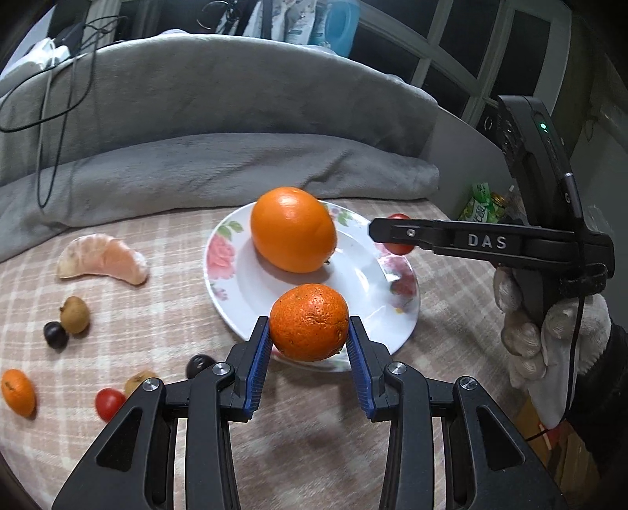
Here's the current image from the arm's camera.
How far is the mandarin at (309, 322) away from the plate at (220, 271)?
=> Roughly 94 millimetres.
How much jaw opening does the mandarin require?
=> Roughly 37 millimetres.
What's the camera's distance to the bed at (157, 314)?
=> Roughly 157 millimetres.
